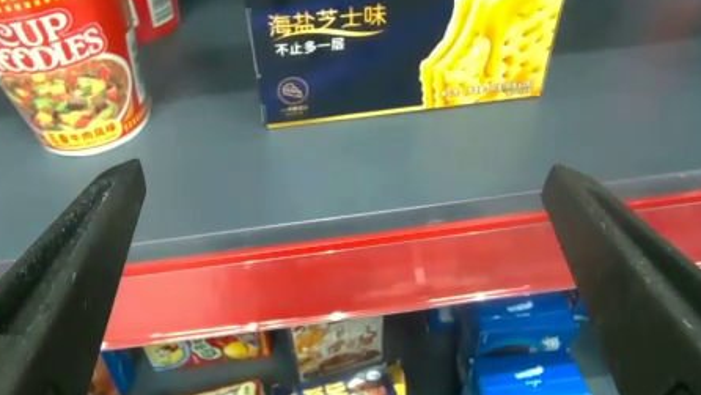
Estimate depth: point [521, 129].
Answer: roughly 29.1 cm
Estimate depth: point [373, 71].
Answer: roughly 28.3 cm
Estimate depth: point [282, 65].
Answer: roughly 27.0 cm
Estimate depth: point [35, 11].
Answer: roughly 21.7 cm
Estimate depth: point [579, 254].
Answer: roughly 11.4 cm
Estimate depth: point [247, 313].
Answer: roughly 25.0 cm
